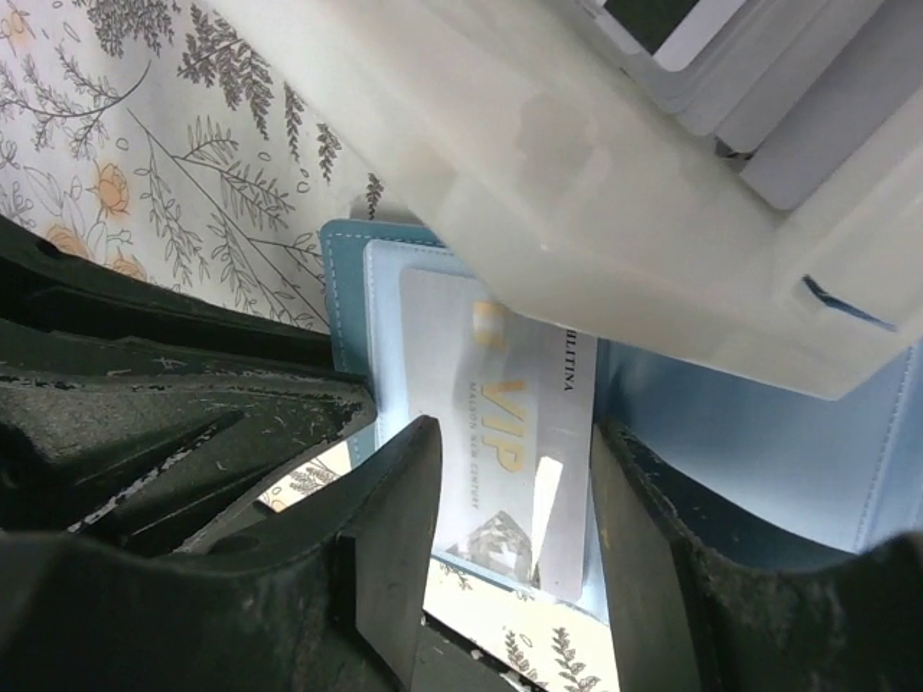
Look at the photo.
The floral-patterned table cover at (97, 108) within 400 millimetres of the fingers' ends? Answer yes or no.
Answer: Yes.
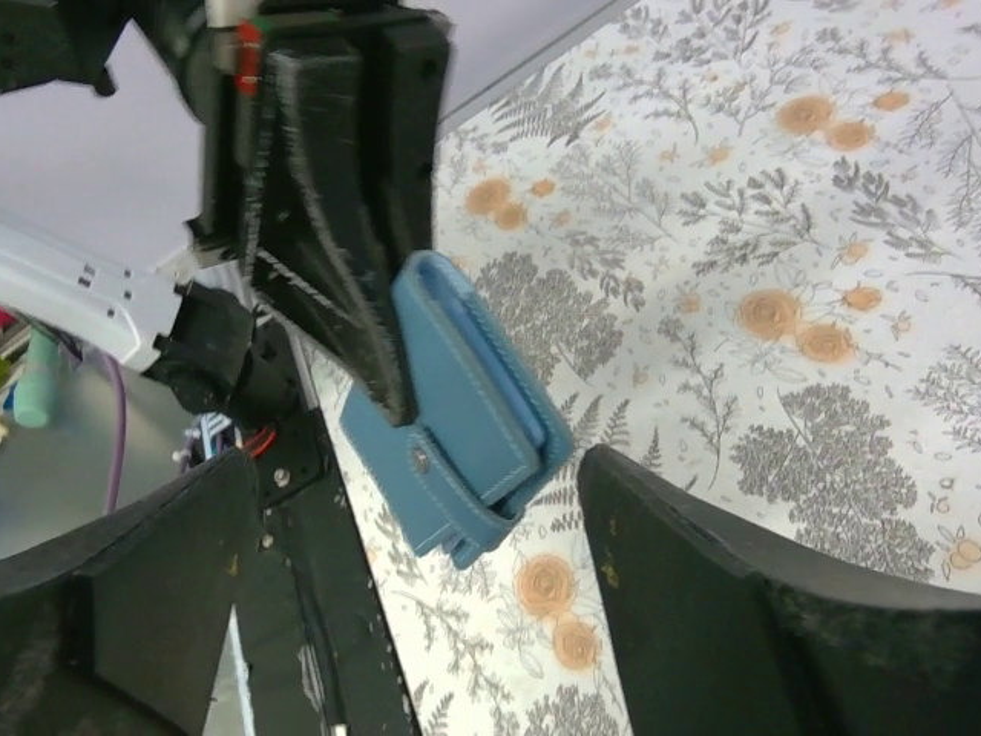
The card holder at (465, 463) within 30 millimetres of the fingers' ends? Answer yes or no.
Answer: No.
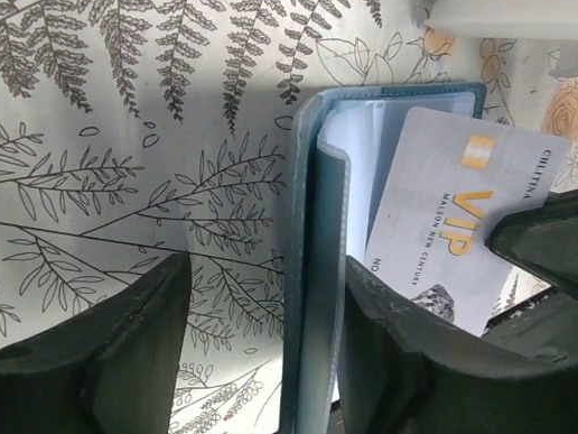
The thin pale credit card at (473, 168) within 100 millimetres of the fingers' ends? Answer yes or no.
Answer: Yes.
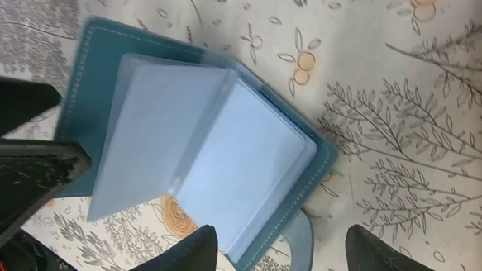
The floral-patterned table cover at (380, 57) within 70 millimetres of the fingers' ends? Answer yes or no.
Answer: No.
